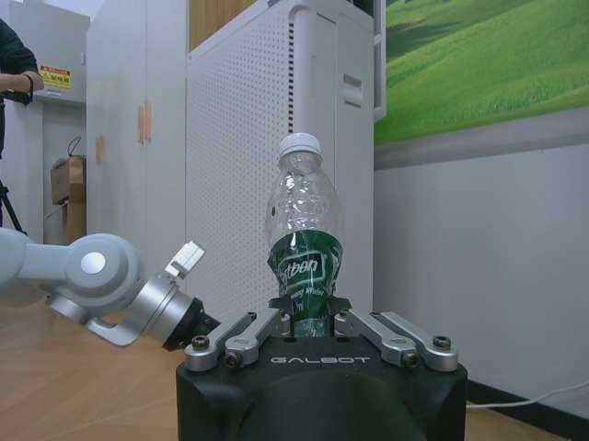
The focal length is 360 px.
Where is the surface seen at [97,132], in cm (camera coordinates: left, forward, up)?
(117.0, 217.7, 55.9)

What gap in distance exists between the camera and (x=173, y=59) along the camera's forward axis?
131.2 centimetres

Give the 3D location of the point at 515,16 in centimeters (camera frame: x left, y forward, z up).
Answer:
(-57.8, 90.8, 53.3)

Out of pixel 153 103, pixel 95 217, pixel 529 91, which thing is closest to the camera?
pixel 529 91

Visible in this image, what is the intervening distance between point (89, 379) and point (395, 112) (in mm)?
1316

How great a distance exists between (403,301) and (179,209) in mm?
833

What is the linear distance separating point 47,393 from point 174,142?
0.89 meters

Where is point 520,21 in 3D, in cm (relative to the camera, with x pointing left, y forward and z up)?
(-58.4, 89.9, 51.4)

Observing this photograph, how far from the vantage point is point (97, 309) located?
383 mm

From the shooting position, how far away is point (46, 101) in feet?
8.96

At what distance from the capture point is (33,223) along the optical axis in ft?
8.98

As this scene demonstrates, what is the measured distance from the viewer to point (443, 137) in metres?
1.06

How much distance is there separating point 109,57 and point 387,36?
1541 mm

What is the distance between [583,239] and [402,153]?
0.53 meters

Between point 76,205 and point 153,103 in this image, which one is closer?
point 153,103

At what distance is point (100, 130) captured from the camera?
6.945ft

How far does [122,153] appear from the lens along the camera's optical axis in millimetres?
1793

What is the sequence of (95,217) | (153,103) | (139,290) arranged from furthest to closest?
(95,217) > (153,103) > (139,290)

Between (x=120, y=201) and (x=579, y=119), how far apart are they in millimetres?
1843

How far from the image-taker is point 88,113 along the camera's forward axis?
2343 mm

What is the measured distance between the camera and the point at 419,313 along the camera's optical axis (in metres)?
1.13

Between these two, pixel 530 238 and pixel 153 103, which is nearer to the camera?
pixel 530 238
